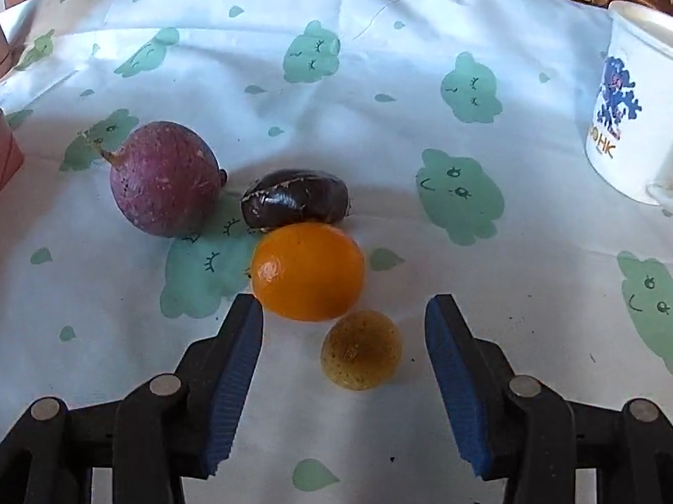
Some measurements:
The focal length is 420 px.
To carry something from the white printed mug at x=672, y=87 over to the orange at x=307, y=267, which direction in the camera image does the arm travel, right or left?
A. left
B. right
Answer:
A
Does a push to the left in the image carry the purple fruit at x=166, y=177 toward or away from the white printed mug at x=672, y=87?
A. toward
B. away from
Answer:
B
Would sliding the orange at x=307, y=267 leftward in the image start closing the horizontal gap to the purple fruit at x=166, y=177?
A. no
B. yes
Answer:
B
